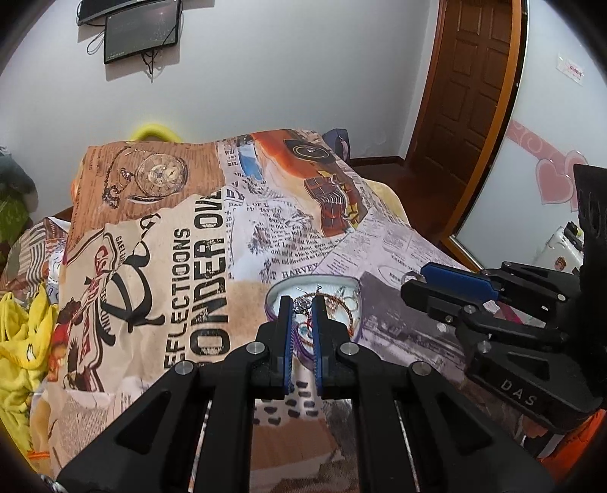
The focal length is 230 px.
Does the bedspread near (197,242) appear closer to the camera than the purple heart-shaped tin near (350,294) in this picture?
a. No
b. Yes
a
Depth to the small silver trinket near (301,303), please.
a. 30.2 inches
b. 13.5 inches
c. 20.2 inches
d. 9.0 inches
d
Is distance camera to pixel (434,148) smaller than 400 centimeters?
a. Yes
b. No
a
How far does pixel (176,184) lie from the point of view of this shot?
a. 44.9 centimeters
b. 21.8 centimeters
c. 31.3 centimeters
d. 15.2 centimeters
a
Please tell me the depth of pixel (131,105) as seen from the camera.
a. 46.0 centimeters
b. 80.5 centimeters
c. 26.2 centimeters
b
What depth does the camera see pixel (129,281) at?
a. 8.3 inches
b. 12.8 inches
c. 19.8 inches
a
